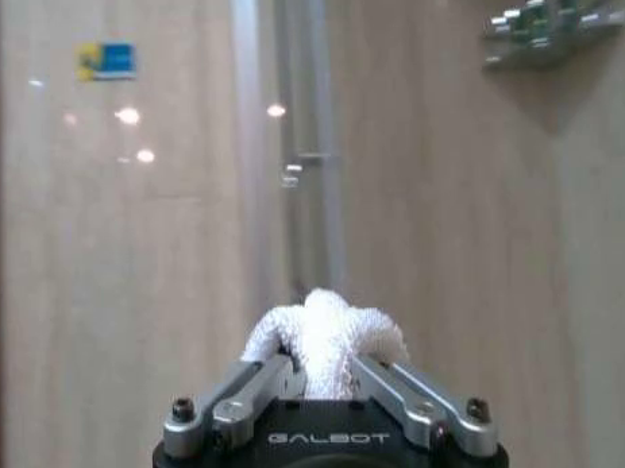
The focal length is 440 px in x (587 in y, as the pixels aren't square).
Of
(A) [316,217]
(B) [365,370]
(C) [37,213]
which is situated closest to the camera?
(B) [365,370]

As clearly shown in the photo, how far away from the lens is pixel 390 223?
1.12 metres

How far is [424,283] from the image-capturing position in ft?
3.73

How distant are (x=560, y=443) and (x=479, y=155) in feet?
1.95

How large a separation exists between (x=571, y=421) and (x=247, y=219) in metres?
0.93

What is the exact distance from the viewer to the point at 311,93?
634mm

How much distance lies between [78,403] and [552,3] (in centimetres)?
136.7

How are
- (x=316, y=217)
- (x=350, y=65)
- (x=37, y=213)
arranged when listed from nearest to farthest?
(x=316, y=217) → (x=37, y=213) → (x=350, y=65)

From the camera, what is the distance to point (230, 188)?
1.02 meters

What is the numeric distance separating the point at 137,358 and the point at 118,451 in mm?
149

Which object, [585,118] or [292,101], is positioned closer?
[292,101]

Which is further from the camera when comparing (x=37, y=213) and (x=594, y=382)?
(x=594, y=382)

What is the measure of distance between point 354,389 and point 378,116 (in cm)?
100.3

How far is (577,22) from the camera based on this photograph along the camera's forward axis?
1118mm

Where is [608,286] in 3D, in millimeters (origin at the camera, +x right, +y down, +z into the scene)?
(723, 95, 1112)

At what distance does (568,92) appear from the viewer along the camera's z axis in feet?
3.96

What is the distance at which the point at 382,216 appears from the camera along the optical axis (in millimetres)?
1120

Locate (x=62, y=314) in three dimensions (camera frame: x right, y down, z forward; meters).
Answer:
(-0.536, 0.130, 0.918)

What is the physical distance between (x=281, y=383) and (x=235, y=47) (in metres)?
0.96

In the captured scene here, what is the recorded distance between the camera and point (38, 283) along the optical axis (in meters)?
0.91

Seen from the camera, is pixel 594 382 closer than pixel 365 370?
No

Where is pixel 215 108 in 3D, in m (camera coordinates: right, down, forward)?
(-0.233, -0.226, 1.028)

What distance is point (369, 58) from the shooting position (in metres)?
1.14
